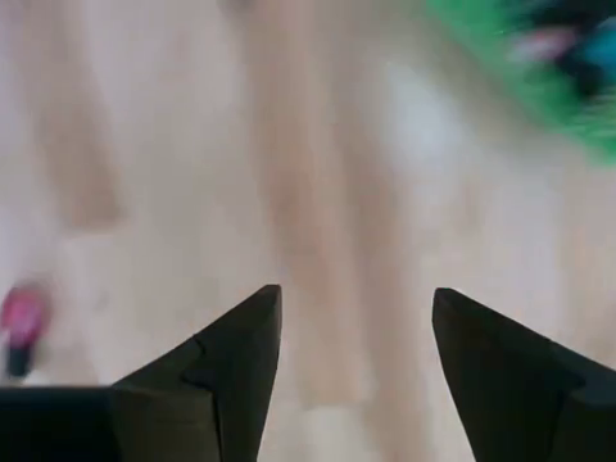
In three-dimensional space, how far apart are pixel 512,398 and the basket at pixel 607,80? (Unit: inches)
8.2 inches.
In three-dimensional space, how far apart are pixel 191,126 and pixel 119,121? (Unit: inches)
1.7 inches.
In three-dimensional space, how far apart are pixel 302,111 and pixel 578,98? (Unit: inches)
5.8 inches.
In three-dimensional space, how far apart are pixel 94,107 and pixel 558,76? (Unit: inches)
10.3 inches.
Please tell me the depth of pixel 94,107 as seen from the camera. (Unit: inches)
9.9 inches.
